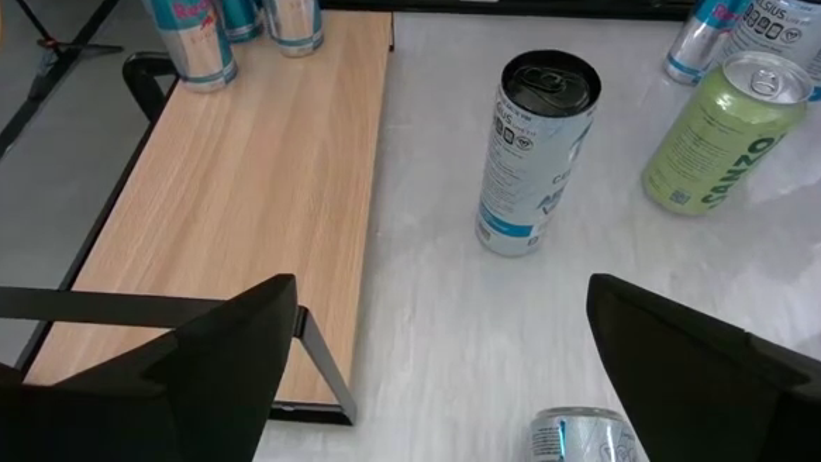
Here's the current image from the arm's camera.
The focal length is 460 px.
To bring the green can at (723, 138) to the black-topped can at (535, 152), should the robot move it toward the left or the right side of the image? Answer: left
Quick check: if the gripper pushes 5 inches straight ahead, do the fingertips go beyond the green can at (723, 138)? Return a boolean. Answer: false
